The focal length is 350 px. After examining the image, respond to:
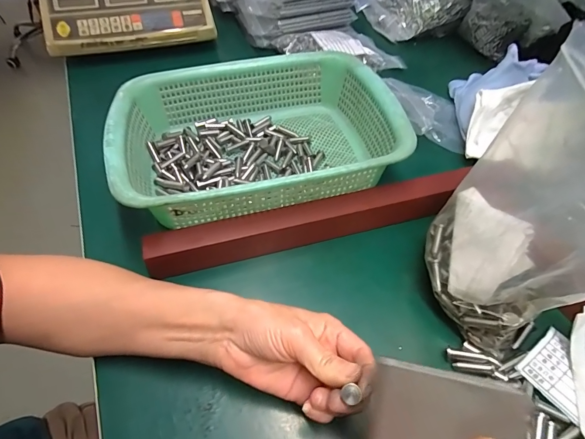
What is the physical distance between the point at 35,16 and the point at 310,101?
79.92 inches

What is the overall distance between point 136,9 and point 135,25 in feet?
0.10

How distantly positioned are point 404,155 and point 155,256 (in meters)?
0.24

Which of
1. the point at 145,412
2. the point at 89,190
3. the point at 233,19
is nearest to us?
the point at 145,412

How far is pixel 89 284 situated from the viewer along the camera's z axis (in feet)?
0.88

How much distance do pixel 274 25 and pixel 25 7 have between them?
5.981 feet

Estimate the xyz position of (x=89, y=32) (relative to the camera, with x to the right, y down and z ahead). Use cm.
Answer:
(-30.9, -28.4, 53.3)

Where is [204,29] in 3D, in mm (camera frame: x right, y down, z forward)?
(-143, -311, 573)

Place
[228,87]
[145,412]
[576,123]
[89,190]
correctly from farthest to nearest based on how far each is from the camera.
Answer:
[89,190] > [228,87] > [145,412] > [576,123]

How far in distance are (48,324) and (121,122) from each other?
20.3 centimetres

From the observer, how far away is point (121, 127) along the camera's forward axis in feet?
1.17

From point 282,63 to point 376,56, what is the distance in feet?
0.65

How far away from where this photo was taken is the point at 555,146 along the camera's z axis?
22.0cm

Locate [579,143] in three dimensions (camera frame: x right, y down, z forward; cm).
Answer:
(16.7, -4.4, 20.4)

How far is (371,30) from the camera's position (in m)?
0.68

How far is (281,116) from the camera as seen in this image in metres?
0.48

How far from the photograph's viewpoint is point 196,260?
1.067 feet

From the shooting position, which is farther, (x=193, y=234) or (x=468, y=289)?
(x=193, y=234)

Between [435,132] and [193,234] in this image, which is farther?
[435,132]

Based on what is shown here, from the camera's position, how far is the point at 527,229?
0.25 metres

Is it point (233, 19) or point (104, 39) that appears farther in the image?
point (233, 19)

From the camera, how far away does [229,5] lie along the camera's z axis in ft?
2.17

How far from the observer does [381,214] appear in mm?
358
